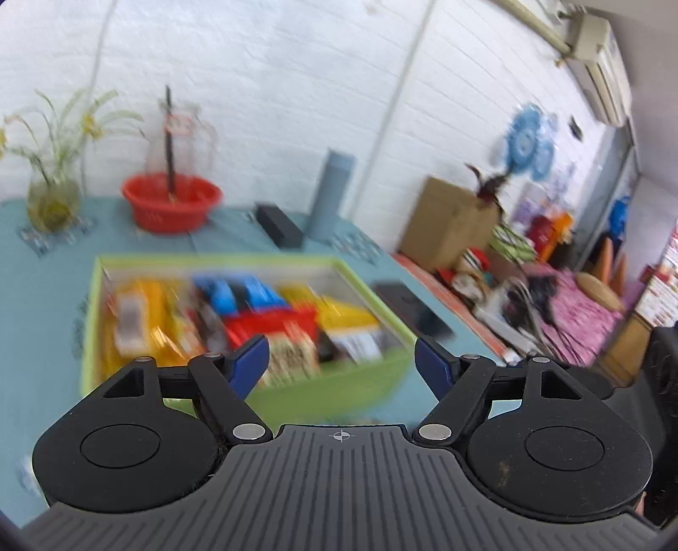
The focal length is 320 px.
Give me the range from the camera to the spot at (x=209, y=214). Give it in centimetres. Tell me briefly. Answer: The estimated depth of the spot at (x=209, y=214) from the camera is 58.0 centimetres.
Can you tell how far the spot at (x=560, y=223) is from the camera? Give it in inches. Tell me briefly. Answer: The distance between the lens and the spot at (x=560, y=223) is 55.8 inches.
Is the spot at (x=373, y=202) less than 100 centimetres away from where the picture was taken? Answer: yes
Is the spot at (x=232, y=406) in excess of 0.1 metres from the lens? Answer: no
